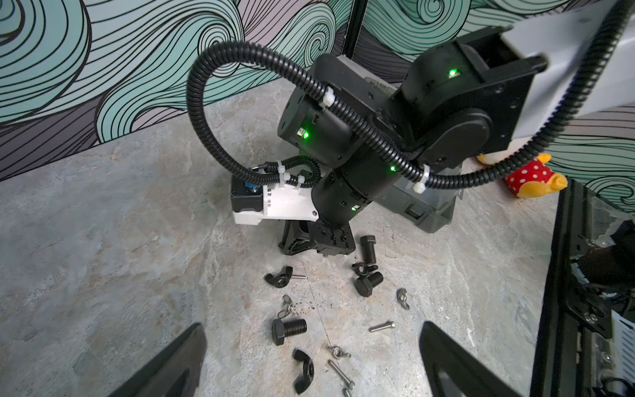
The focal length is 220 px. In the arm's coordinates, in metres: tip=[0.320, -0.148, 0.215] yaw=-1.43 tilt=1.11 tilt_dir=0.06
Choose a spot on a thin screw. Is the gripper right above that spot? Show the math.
Thin screw: pixel (389, 324)
Where the gripper would land: (287, 359)
Offset right in the picture: about 0.137 m
Offset up in the picture: about 0.037 m
Picture right, in the arm's axes = (cos(yaw), sin(yaw)) = (cos(-1.43), sin(-1.43)) = (0.140, -0.990)
Picture up, in the arm's axes = (-sin(yaw), cos(yaw)) = (0.990, 0.140)
Move = offset right * picture right + offset up * picture up = 0.137 * (0.140, -0.990) + 0.037 * (0.990, 0.140) = (0.056, -0.130) m
Target = tip + move = (0.320, -0.148) + (0.056, -0.130) = (0.376, -0.278) m
Distance to move = sqrt(0.056^2 + (-0.130)^2) = 0.142 m
Lined up (within 0.02 m)? 0.142 >= 0.02, so no
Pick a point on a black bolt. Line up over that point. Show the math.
Black bolt: pixel (283, 330)
Where the gripper would land: (287, 359)
Offset right in the picture: about -0.007 m
Offset up in the picture: about 0.026 m
Picture right, in the arm's axes = (cos(yaw), sin(yaw)) = (cos(-1.43), sin(-1.43)) = (0.140, -0.990)
Picture up, in the arm's axes = (-sin(yaw), cos(yaw)) = (0.990, 0.140)
Move = offset right * picture right + offset up * picture up = -0.007 * (0.140, -0.990) + 0.026 * (0.990, 0.140) = (0.025, 0.011) m
Target = tip + move = (0.320, -0.148) + (0.025, 0.011) = (0.345, -0.137) m
Distance to move = sqrt(0.025^2 + 0.011^2) = 0.027 m
Lined up already (within 0.02 m)? 0.027 >= 0.02, so no
